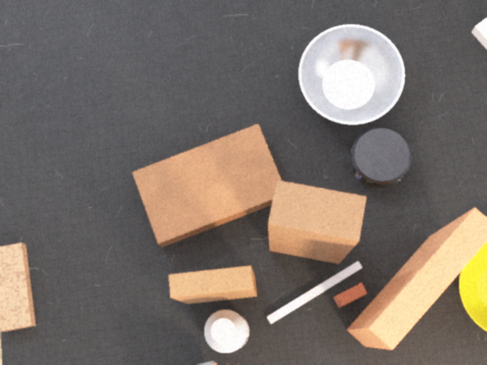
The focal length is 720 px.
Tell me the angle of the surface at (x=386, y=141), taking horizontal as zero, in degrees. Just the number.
0
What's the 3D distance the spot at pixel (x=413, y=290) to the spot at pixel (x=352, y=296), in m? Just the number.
0.187
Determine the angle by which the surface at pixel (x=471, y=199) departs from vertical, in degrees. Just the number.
90
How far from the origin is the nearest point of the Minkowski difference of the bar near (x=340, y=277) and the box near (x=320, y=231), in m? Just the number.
0.011
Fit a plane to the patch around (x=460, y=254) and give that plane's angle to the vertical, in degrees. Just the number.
90
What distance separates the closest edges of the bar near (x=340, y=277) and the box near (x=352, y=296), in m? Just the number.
0.014
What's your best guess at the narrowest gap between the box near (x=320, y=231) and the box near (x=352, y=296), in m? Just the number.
0.038
